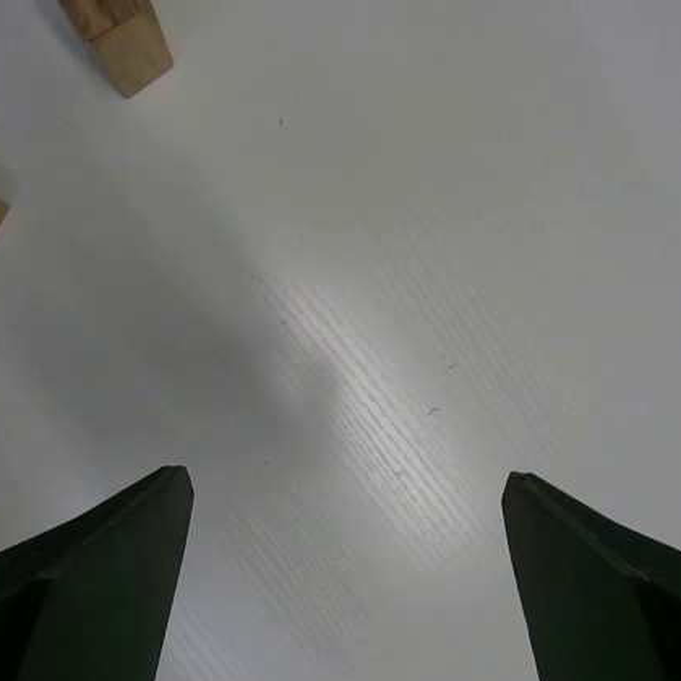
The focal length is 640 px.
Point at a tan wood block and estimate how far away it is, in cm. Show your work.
Pixel: (135, 55)
Edge pixels: (107, 70), (163, 37)
Apparent size = √((163 − 107)² + (70 − 37)²) = 65 px
Actual size ≈ 2.9 cm
Depth = focal length × actual size ÷ apparent size = 640 × 2.9 ÷ 65 = 28.6 cm
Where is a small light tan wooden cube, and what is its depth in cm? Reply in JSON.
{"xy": [120, 28], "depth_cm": 25.1}
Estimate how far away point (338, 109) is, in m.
0.322
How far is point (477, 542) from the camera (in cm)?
35.1
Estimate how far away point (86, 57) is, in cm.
30.4
